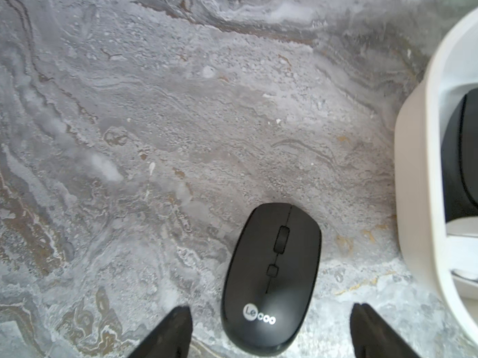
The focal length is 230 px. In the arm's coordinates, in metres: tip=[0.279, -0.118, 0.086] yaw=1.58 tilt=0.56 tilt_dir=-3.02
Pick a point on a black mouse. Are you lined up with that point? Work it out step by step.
Black mouse: pixel (275, 259)
Where the gripper would land: (276, 277)
Error right in the picture ≈ 0.000 m
Error up in the picture ≈ 0.009 m
Picture right, in the arm's axes = (cos(yaw), sin(yaw)) = (cos(1.58), sin(1.58)) = (-0.009, 1.000)
Picture up, in the arm's axes = (-sin(yaw), cos(yaw)) = (-1.000, -0.009)
Move = error right × picture right + error up × picture up = 0.000 × (-0.009, 1.000) + 0.009 × (-1.000, -0.009) = (-0.009, 0.000) m
Goal = tip + move = (0.279, -0.118) + (-0.009, 0.000) = (0.270, -0.118) m
Length of the move = √((-0.009)² + 0.000²) = 0.009 m
Lined up (within 0.02 m)? 0.009 < 0.02, so yes
